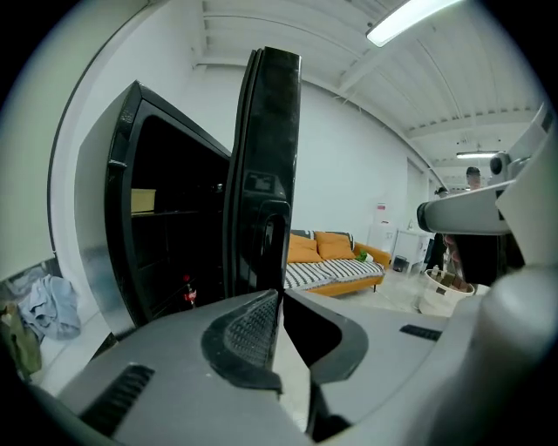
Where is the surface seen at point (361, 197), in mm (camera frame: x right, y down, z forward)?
(1238, -401, 1764)

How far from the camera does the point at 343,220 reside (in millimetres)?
1739

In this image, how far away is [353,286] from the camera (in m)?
1.106

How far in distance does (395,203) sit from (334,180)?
60.56 inches

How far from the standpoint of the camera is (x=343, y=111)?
4.885ft

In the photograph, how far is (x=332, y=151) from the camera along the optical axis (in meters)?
1.548

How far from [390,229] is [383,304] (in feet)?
3.621

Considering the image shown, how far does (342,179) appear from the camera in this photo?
1643 mm

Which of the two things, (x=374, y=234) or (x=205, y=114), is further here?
(x=374, y=234)

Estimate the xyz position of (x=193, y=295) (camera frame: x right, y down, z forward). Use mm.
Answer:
(-334, 284, 425)

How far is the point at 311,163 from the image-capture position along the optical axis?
1.507m

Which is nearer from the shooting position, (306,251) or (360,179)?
(306,251)

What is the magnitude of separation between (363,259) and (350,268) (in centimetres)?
29.8

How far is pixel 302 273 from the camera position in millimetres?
1060

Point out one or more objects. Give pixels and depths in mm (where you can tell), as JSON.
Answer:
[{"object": "black fridge cabinet", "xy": [165, 227], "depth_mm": 425}, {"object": "tall glossy black fridge door", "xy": [266, 157]}]

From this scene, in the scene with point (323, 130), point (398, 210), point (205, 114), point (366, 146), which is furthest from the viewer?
point (398, 210)

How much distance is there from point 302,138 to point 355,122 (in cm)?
105.5

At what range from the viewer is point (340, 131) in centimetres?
153.0
